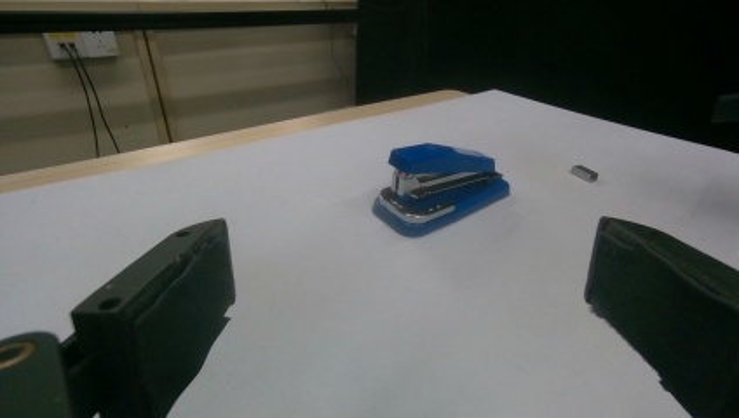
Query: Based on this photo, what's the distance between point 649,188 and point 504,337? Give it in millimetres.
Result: Close to 289 mm.
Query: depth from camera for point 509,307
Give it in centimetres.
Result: Roughly 24 cm from the viewpoint.
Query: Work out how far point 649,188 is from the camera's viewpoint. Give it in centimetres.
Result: Looks like 39 cm.
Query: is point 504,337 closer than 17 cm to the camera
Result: No
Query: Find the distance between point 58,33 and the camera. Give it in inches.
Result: Maybe 43 in.
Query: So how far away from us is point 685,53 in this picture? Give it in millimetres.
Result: Maybe 623 mm.
